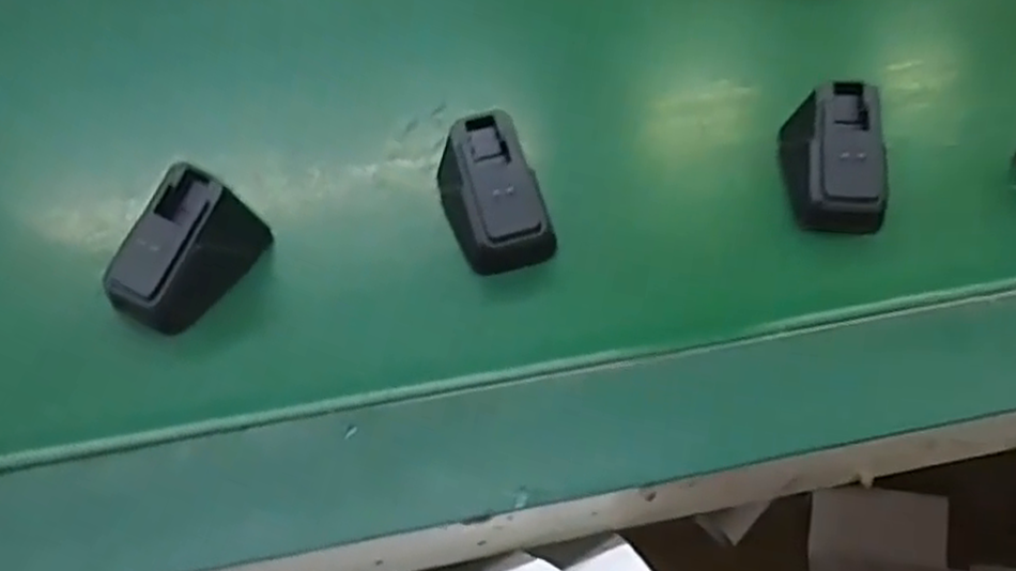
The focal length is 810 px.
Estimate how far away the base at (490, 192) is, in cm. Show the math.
Endpoints: (463, 118), (514, 270)
Physical size ≈ 7.3 cm
Apparent size = sqrt((514 - 463)^2 + (270 - 118)^2) = 160 px
Distance = focal length * physical size / apparent size = 810 * 7.3 / 160 = 37.0 cm
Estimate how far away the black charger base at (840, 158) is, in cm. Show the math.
Endpoints: (833, 81), (833, 232)
Physical size ≈ 7.1 cm
Apparent size = 232 - 81 = 151 px
Distance = focal length * physical size / apparent size = 810 * 7.1 / 151 = 38.1 cm
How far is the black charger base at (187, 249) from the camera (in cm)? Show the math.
Endpoints: (228, 187), (138, 322)
Physical size ≈ 7.0 cm
Apparent size = sqrt((228 - 138)^2 + (322 - 187)^2) = 162 px
Distance = focal length * physical size / apparent size = 810 * 7.0 / 162 = 35.0 cm
